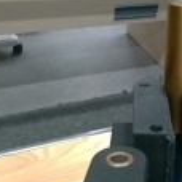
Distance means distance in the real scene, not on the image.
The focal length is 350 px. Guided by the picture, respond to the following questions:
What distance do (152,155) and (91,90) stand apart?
155.7 centimetres

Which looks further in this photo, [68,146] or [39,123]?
[39,123]

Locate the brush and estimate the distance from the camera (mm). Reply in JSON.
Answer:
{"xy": [179, 53], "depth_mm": 92}

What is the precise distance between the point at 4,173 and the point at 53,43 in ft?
5.35

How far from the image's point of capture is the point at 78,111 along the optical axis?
1.50m

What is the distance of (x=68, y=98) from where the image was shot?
5.173 ft

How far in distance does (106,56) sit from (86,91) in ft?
1.21

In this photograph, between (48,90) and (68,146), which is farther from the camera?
(48,90)

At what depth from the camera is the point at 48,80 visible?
1.69 meters

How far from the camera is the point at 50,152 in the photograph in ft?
1.51

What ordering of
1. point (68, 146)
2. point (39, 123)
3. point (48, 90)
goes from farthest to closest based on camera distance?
point (48, 90), point (39, 123), point (68, 146)

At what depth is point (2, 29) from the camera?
1.36 m

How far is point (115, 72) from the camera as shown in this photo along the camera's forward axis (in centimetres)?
178.0

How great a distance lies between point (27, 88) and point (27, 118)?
21.7 centimetres

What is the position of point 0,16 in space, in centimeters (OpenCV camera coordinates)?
(-32.7, -27.4, 133.0)

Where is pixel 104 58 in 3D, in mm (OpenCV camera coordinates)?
(78, -178, 1896)

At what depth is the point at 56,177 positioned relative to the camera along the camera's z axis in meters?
0.42

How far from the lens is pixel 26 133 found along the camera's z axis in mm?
1381
